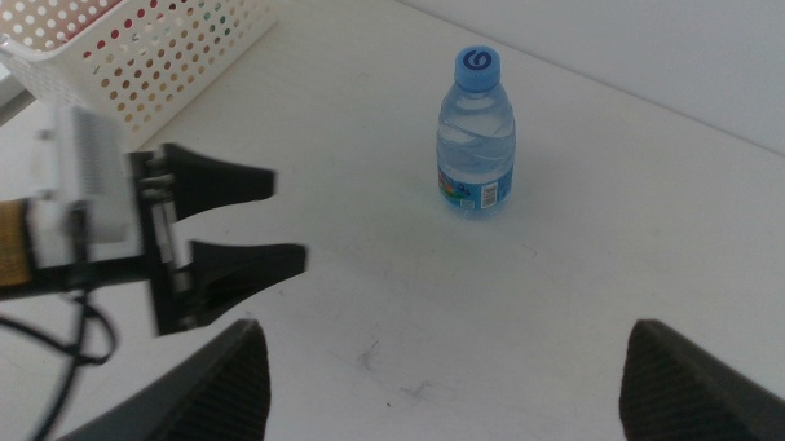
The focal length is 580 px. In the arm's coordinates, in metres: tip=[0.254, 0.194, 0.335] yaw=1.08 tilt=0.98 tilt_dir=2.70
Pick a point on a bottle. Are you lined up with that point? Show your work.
Bottle: pixel (477, 139)
Where the gripper would land if it went straight down: below the image
Error right in the image ≈ 0.025 m
Error up in the image ≈ 0.249 m
Image right, in the arm's axes = (cos(yaw), sin(yaw)) = (cos(1.08), sin(1.08)) = (0.471, 0.882)
Image up, in the arm's axes = (-sin(yaw), cos(yaw)) = (-0.882, 0.471)
Move = error right × image right + error up × image up = 0.025 × (0.471, 0.882) + 0.249 × (-0.882, 0.471) = (-0.208, 0.139) m
Target = tip + move = (0.254, 0.194) + (-0.208, 0.139) = (0.046, 0.333) m
Length of the move = √((-0.208)² + 0.139²) = 0.250 m
Lined up (within 0.02 m)? 0.250 ≥ 0.02, so no
